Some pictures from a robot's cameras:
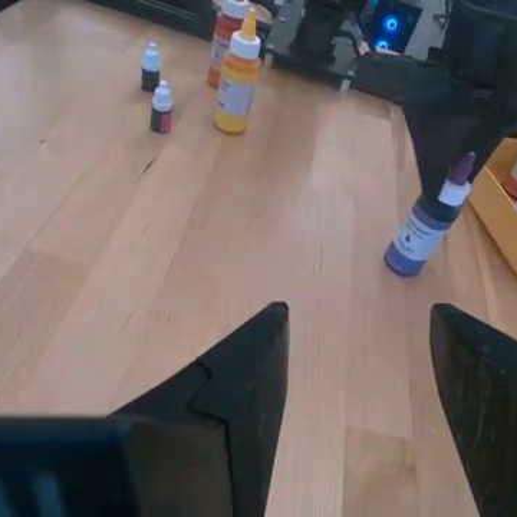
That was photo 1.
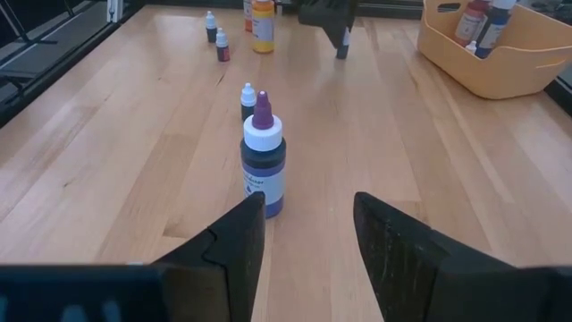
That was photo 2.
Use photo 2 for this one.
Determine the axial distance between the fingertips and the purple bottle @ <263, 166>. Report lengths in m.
approx. 0.099 m
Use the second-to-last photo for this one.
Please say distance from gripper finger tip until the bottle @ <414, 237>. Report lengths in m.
approx. 0.273 m
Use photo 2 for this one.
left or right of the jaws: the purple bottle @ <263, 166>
left
